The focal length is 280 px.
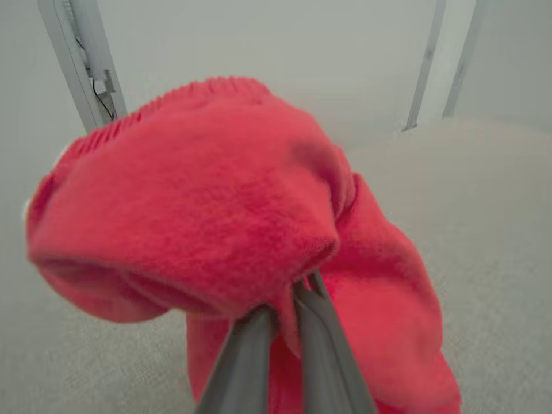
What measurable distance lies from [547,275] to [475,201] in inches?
3.88

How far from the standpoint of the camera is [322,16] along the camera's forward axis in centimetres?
62.5

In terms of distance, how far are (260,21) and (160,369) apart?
596mm

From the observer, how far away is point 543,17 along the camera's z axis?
0.618 meters

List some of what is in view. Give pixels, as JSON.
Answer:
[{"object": "plain red garment", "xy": [191, 218]}]

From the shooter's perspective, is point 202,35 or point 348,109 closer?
point 202,35

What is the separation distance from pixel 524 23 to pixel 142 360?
1.002 meters

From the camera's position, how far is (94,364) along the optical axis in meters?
0.191

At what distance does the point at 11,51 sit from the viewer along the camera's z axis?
0.372 metres

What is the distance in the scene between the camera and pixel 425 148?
1.315 ft

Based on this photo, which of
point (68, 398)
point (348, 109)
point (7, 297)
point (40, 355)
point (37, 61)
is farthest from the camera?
point (348, 109)

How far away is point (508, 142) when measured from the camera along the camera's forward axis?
0.414 m

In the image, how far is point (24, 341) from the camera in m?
0.214

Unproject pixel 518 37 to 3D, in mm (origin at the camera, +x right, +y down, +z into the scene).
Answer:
(608, -427, 675)

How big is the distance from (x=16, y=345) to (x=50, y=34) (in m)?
0.409

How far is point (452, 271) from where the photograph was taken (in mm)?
226

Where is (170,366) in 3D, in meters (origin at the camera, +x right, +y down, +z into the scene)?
(-0.068, 0.103, 0.184)

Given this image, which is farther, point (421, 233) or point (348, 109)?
point (348, 109)
